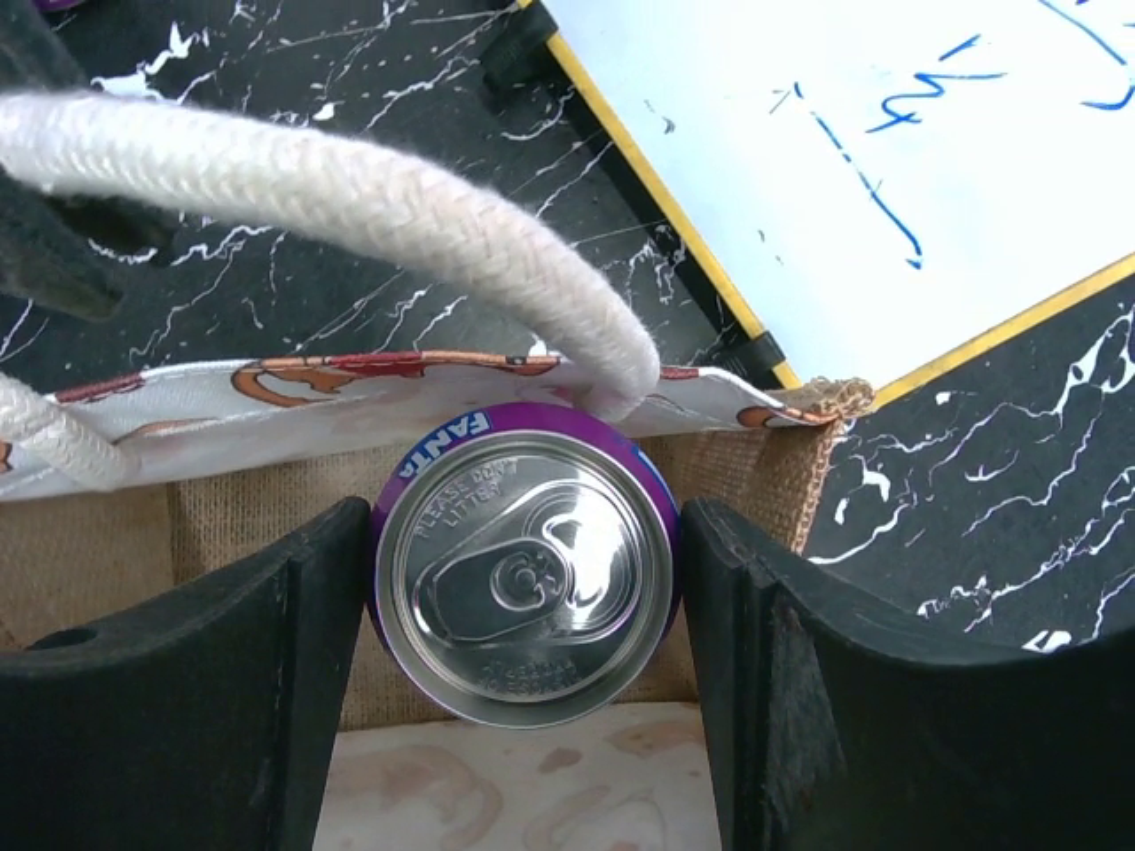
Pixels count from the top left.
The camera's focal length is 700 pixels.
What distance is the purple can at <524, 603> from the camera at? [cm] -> 12.5 cm.
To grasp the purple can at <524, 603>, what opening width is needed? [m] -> 0.055 m.
